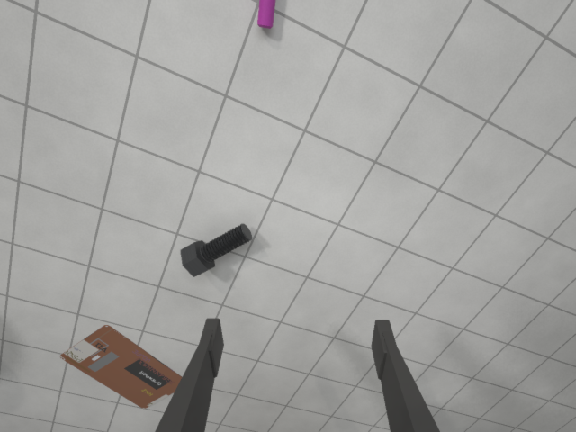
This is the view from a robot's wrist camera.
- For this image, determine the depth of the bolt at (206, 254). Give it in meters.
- 0.210 m
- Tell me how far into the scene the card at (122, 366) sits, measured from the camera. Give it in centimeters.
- 27.3 cm
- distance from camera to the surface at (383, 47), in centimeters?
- 17.3 cm
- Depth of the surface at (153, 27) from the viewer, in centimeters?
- 16.4 cm
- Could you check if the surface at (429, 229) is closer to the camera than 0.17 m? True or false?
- False
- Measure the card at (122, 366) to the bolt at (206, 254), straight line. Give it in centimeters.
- 14.0 cm
